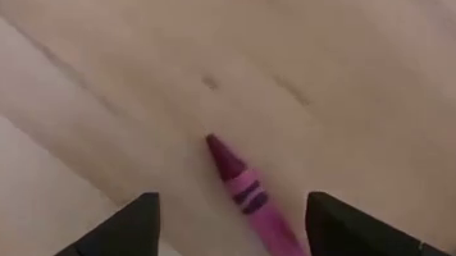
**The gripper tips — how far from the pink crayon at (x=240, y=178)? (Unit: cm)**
1.0 centimeters

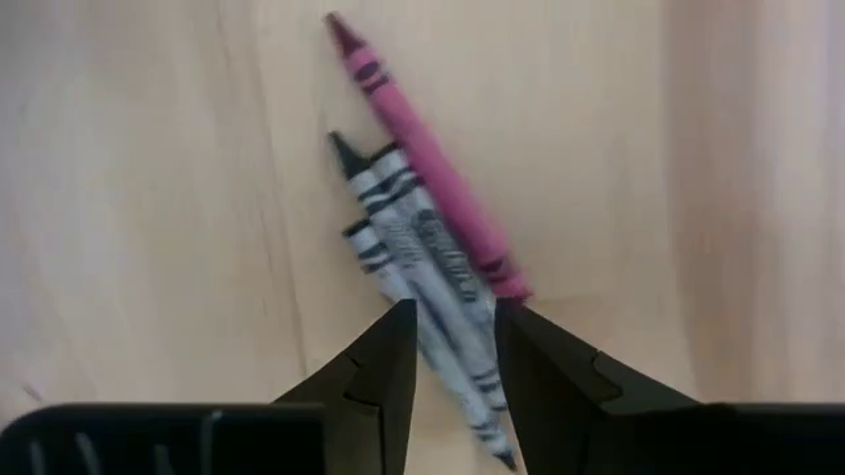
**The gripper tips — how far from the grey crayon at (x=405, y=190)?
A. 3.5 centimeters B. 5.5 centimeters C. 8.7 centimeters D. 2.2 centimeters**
A

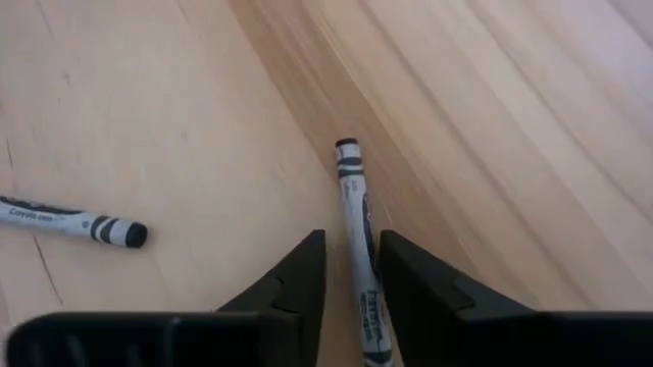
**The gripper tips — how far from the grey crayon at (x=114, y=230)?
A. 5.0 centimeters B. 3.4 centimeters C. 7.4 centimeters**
C

